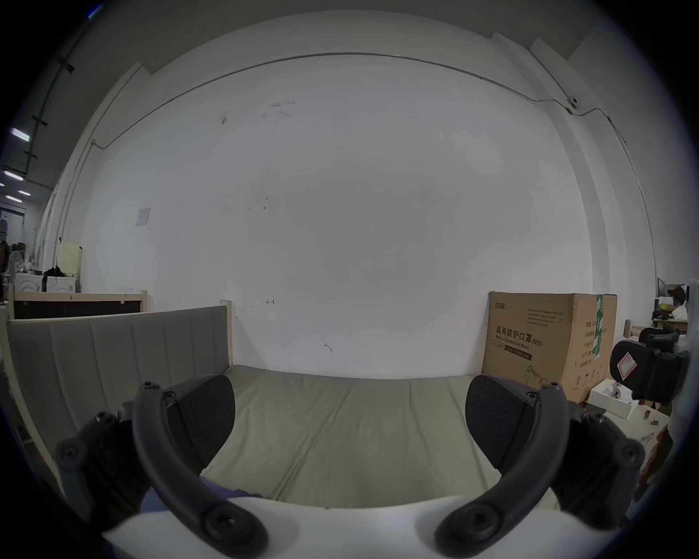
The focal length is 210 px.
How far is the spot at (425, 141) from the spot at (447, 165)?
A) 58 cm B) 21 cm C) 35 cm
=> B)
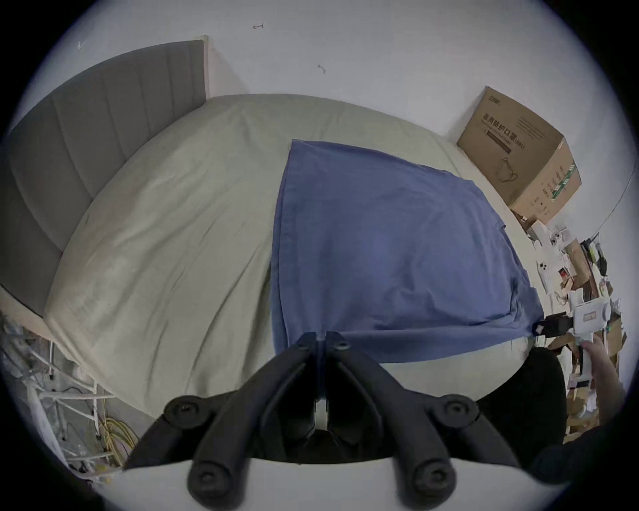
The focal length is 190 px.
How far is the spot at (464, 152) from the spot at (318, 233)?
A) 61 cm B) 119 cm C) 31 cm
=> B)
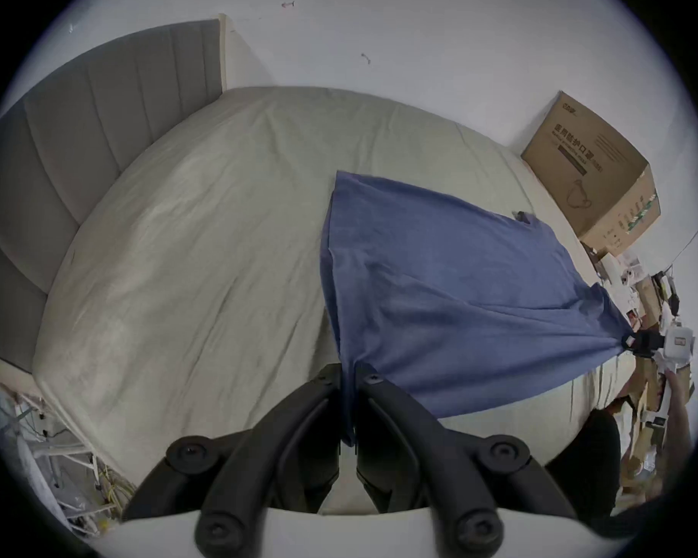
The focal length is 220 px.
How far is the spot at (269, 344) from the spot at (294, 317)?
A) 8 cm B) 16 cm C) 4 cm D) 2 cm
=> C)
